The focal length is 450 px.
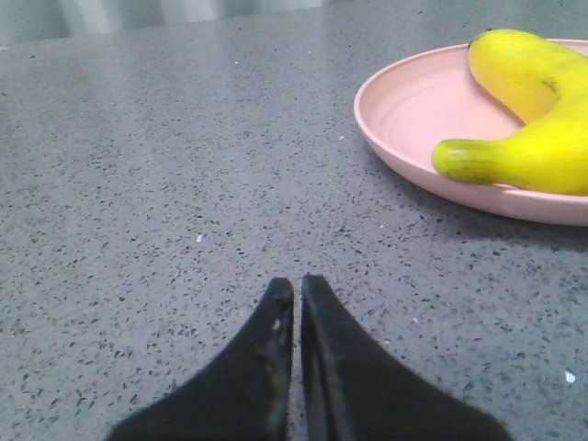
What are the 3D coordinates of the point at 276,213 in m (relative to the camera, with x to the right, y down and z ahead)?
(-0.009, 0.006, 0.229)

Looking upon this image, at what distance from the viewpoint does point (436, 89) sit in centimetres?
31.8

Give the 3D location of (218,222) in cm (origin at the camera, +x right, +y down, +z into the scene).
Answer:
(-3.8, 1.0, 22.7)

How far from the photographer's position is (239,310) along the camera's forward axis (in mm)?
178

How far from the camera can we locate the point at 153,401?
0.15 metres

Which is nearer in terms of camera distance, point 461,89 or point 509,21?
point 461,89

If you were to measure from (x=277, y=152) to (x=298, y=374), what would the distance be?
18.9 cm

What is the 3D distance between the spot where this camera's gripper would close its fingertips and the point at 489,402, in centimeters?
7.0

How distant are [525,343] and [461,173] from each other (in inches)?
2.46

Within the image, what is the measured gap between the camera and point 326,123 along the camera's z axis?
0.31 meters

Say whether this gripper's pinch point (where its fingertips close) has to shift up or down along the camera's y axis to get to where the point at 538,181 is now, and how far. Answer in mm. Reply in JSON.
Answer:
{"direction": "up", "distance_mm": 41}

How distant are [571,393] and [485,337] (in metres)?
0.03

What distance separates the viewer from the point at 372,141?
0.740 ft

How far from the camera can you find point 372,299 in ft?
0.58

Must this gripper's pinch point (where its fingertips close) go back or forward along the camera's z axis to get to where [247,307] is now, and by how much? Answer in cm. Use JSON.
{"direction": "forward", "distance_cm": 6.3}

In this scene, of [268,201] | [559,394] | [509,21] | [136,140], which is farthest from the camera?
[509,21]

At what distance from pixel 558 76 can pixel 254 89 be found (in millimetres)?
228

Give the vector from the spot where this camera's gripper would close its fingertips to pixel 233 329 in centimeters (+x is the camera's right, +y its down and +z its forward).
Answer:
(-2.2, 1.5, 5.4)

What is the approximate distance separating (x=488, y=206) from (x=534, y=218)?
0.02 m

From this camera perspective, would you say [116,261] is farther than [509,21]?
No

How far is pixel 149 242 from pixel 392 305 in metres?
0.12

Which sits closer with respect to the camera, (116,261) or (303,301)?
(303,301)

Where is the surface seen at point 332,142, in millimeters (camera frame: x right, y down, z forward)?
(24, -38, 287)

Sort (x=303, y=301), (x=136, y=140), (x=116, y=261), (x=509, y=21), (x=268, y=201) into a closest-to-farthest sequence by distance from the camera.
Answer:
(x=303, y=301), (x=116, y=261), (x=268, y=201), (x=136, y=140), (x=509, y=21)

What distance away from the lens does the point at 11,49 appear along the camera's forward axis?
565 mm

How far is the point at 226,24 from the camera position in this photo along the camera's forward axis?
0.58 m

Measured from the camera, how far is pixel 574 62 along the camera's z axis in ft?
0.73
